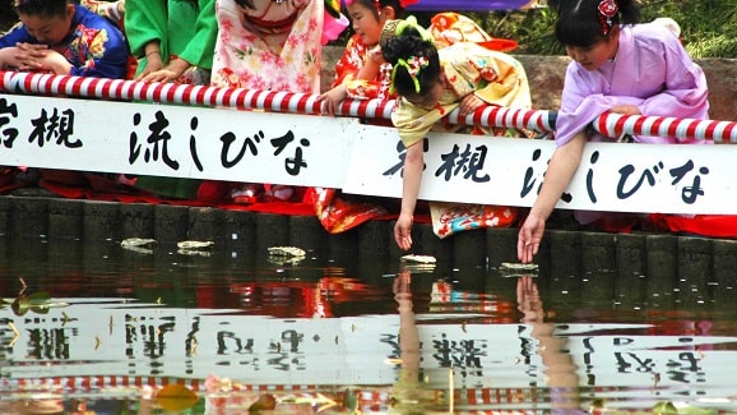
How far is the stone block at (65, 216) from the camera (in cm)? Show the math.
Edge pixels: (64, 199), (64, 239)
Real span ≈ 21.6 cm
Apparent span = 239 - 199 = 40 px
Focal length ≈ 2980 px
Depth = focal length × real span / apparent span = 2980 × 21.6 / 40 = 1609.2 cm
